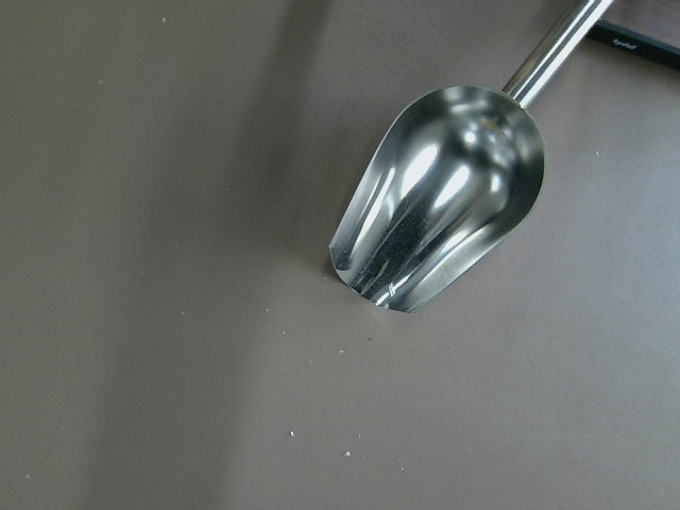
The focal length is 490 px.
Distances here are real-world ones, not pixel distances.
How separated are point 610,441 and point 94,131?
0.40 m

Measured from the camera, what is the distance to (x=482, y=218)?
0.30m

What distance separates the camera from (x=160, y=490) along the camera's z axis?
321 millimetres

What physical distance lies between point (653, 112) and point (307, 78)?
23.9 centimetres

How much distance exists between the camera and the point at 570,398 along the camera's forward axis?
0.34 metres

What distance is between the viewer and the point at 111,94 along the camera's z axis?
317mm

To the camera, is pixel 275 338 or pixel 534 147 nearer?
pixel 534 147

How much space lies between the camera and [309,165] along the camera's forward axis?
0.33 metres

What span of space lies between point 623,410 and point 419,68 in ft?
0.89

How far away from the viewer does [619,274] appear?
338 millimetres

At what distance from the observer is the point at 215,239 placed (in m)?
0.32

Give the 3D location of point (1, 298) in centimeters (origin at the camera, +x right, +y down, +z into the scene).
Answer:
(-21.8, 2.9, 31.5)

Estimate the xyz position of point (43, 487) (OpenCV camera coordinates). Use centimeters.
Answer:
(-19.3, 15.1, 31.6)

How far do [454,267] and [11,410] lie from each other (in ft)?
0.98

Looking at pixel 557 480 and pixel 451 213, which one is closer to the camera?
pixel 451 213

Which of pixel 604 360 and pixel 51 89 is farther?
pixel 604 360

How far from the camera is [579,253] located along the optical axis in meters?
0.34

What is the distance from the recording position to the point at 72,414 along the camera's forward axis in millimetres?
317

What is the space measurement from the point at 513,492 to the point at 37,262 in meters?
0.35

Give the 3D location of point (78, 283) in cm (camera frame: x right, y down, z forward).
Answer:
(-17.0, 1.9, 31.7)

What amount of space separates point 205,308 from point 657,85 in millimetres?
343
